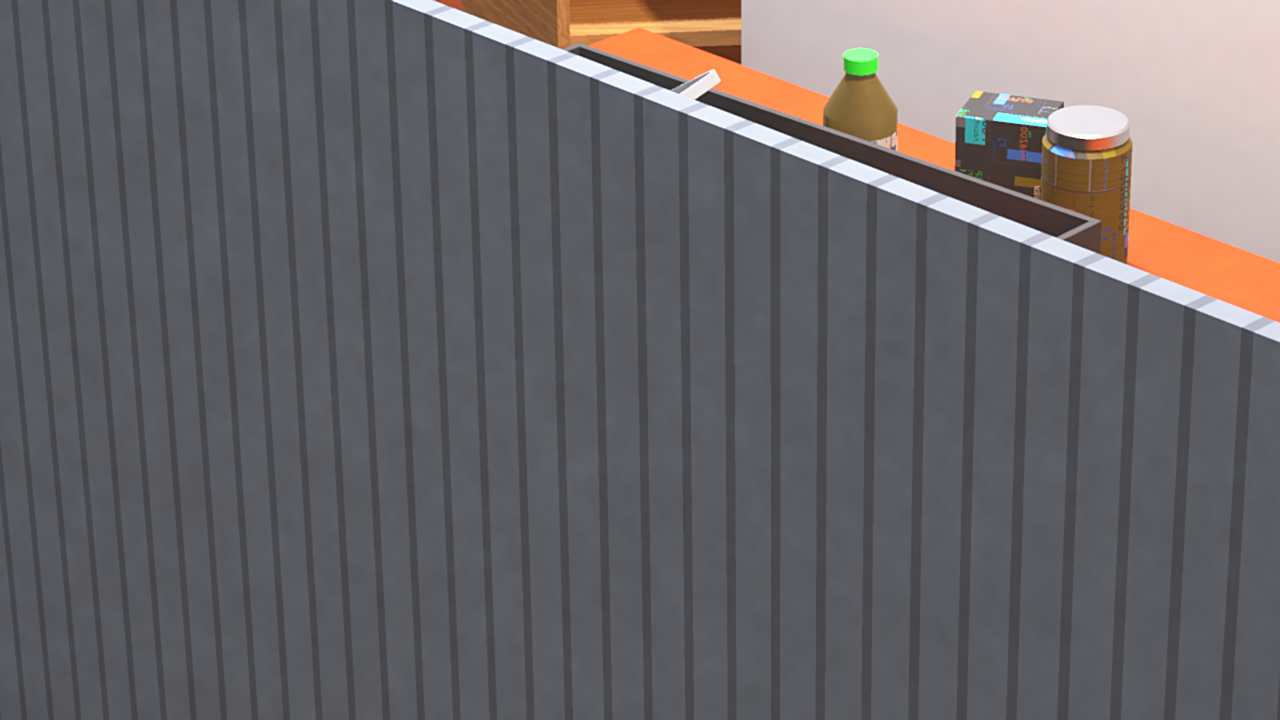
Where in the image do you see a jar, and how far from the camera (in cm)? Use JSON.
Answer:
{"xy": [1091, 170], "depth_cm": 337.4}

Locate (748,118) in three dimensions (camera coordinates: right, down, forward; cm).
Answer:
(9.5, -21.2, 349.2)

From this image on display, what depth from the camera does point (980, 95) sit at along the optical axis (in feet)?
11.474

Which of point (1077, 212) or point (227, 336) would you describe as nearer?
point (227, 336)

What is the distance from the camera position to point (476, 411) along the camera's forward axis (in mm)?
2876

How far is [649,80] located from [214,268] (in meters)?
0.626

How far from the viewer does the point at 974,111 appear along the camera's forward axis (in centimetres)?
346.4

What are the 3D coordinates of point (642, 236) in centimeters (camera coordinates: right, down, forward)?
(0.2, -8.3, 267.3)

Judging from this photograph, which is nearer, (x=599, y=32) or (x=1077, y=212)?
(x=1077, y=212)

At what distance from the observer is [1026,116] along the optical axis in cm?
345.2

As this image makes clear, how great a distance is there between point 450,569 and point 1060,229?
0.636 meters

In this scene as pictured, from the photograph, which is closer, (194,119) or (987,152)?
(194,119)

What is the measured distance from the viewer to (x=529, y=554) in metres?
2.883

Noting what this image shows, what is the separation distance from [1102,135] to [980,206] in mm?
128

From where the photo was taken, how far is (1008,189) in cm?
330.9

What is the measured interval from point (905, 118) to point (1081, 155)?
0.618 meters

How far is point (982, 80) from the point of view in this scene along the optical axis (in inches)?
152.70

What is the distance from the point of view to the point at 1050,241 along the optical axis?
2.408 metres
